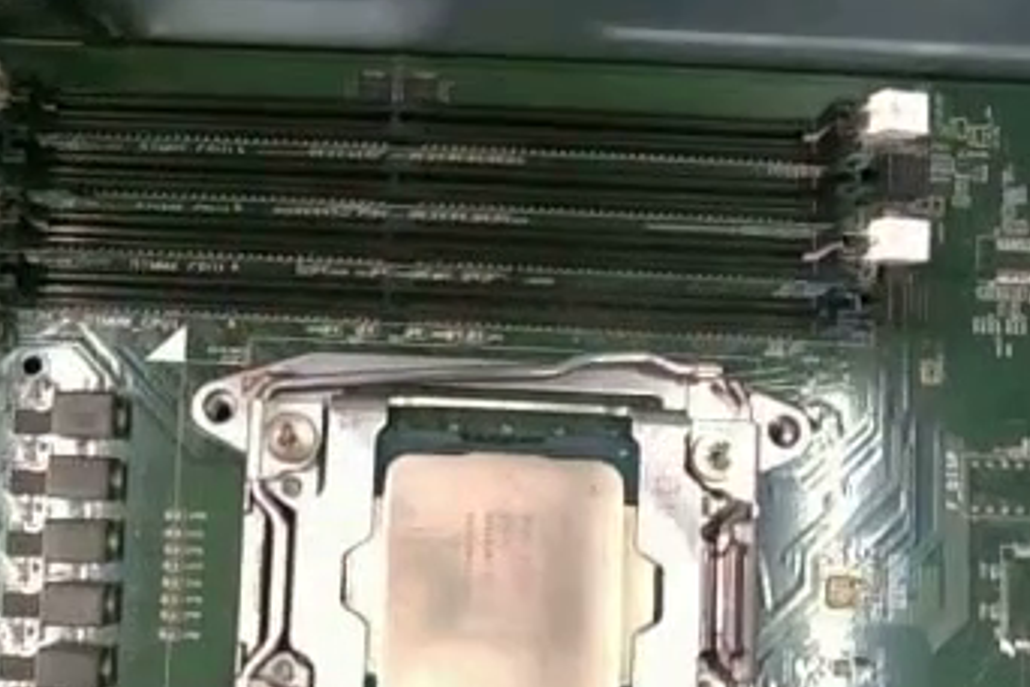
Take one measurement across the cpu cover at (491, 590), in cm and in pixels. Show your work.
Actual size ≈ 8.2 cm
Edges: (246, 589), (758, 593)
Size in pixels = √((758 − 246)² + (593 − 589)²) = 512 px
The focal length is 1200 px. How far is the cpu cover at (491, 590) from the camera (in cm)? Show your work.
Distance = focal length × actual size / size in pixels = 1200 × 8.2 / 512 = 19.2 cm
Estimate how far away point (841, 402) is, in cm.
20.0
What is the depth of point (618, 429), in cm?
19.4
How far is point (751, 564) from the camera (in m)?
0.19
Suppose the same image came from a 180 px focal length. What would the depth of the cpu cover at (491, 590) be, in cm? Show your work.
Distance = focal length × actual size / size in pixels = 180 × 8.2 / 512 = 2.9 cm
